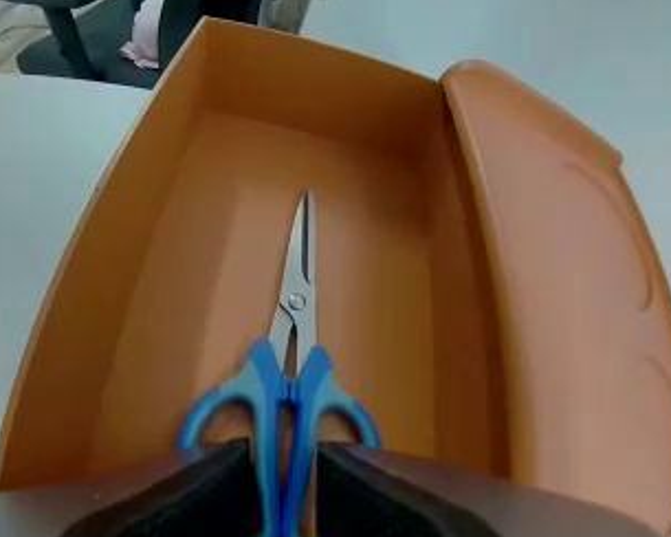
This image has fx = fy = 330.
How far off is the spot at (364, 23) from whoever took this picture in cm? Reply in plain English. The spot at (364, 23) appears at a camera distance of 44.7 centimeters.
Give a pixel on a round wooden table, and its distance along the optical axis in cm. The camera can't see the round wooden table from here.
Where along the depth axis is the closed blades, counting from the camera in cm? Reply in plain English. The estimated depth of the closed blades from the camera is 14.5 centimeters.
